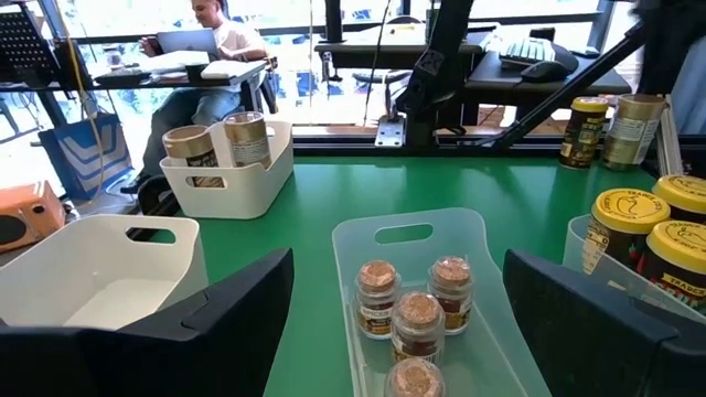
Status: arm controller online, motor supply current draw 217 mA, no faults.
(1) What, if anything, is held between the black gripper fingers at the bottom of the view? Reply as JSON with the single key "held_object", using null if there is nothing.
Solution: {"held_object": null}
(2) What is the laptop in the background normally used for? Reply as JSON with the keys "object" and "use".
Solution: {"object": "laptop", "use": "computing tasks such as typing, browsing and running software"}
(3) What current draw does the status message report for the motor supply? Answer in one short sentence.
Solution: The reported current draw is 217 mA.
(4) distance left right from fingers to the translucent tray at (463,236)? (Unit: mm) A rough figure will do.
Solution: 89 millimetres right.
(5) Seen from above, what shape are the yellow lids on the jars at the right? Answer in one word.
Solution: Round
